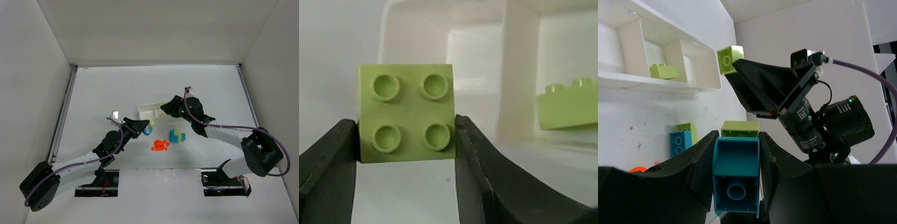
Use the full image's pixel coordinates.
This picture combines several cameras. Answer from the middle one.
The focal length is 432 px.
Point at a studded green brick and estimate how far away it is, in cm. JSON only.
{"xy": [406, 112], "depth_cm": 14.3}
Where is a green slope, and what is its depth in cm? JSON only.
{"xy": [592, 104], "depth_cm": 20.6}
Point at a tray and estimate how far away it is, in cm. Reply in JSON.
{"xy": [436, 5], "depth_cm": 28.6}
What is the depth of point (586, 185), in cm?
24.1
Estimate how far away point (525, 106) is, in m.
0.260
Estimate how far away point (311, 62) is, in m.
0.496
